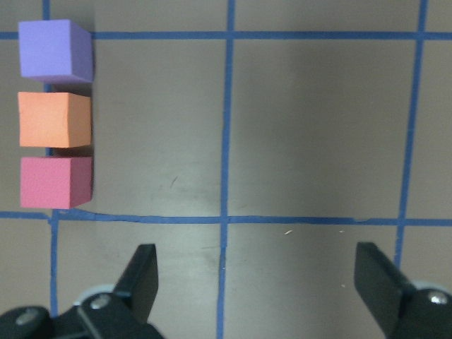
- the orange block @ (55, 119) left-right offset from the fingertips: Left 0.220 m.
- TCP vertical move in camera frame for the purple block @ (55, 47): Up.
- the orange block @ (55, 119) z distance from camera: 0.380 m.
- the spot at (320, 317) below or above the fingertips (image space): Below.
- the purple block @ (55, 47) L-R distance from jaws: Left 0.212 m.
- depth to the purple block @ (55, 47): 0.365 m.
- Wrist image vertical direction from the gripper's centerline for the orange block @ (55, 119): Up.
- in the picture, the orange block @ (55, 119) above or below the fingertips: Above.
